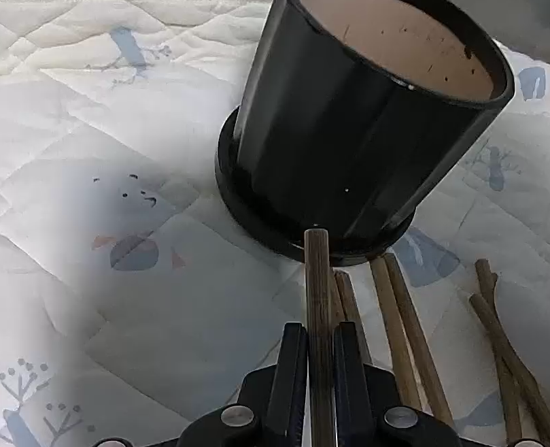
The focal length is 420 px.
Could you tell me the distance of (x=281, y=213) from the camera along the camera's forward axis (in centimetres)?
18.8

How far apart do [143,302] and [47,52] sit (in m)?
0.170

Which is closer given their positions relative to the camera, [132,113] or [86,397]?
[86,397]

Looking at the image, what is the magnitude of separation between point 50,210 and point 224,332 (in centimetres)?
10.1

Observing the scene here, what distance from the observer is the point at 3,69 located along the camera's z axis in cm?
21.1

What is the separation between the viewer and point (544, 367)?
203 millimetres

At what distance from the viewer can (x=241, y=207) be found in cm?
19.9

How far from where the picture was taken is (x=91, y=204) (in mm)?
189

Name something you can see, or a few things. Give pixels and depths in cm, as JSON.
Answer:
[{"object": "chopstick", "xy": [320, 406], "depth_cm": 11.4}, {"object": "black holder", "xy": [362, 119], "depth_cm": 13.2}]

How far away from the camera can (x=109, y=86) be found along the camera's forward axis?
22.8cm

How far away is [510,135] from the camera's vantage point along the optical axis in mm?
312

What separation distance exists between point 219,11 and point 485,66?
0.167 m

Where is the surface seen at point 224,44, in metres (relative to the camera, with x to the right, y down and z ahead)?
(-0.036, -0.118, 0.261)

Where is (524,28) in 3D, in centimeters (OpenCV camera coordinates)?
(24.0, -19.5, 32.8)

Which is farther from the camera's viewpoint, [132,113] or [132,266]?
[132,113]

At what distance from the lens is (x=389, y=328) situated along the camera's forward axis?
19.2cm

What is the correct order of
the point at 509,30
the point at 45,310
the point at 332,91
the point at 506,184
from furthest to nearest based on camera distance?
the point at 509,30 → the point at 506,184 → the point at 45,310 → the point at 332,91

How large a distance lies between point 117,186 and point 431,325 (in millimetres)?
174
